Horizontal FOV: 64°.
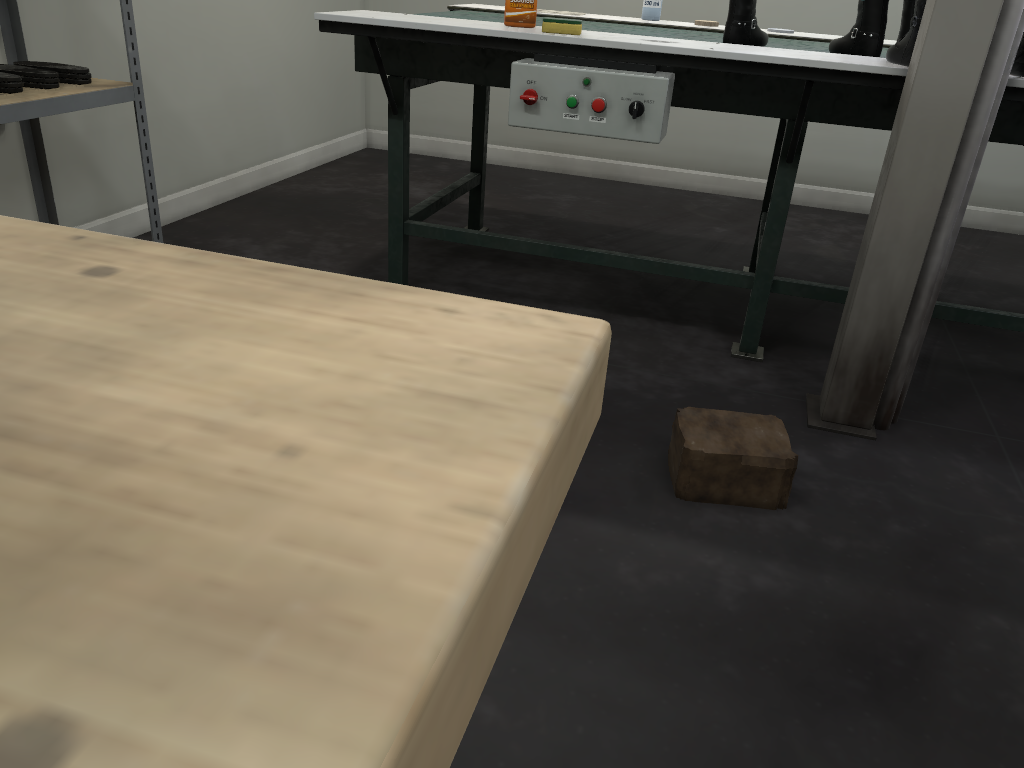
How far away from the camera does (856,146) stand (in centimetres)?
389.2

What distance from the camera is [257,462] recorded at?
17.7 cm

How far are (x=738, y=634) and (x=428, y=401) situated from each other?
128.4 centimetres

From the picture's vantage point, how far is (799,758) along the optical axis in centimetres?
114.7

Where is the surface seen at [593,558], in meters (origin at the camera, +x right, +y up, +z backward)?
(0.150, -0.321, -1.507)

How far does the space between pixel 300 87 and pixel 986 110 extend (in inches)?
119.78

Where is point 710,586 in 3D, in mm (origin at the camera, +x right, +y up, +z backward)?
(354, -361, -1460)

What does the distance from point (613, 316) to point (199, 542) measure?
8.093 ft

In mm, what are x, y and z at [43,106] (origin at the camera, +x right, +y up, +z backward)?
(-1137, 673, -1987)

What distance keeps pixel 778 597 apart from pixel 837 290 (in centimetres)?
108.4

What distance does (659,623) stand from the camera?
1367 mm

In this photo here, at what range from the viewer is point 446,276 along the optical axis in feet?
9.19

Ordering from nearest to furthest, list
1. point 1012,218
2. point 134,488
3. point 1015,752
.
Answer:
point 134,488, point 1015,752, point 1012,218

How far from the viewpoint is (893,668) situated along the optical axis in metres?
1.31

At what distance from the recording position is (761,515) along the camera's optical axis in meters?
1.67

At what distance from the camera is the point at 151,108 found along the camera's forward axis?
2931 millimetres

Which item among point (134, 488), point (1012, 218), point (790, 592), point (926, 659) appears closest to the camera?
point (134, 488)

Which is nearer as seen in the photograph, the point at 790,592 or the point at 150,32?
the point at 790,592

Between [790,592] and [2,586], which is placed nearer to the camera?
[2,586]

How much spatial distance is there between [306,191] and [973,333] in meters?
2.71

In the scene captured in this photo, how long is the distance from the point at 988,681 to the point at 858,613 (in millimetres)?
211

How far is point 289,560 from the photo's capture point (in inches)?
5.89

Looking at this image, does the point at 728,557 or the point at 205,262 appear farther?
the point at 728,557
